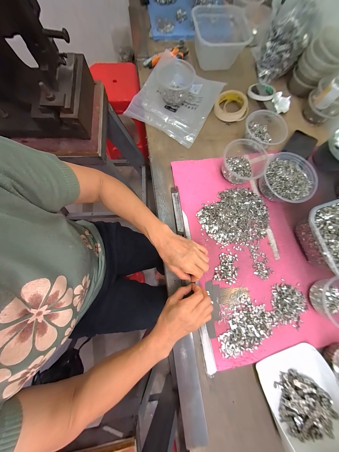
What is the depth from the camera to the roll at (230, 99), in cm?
46.7
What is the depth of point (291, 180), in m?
0.36
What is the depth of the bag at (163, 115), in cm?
45.5
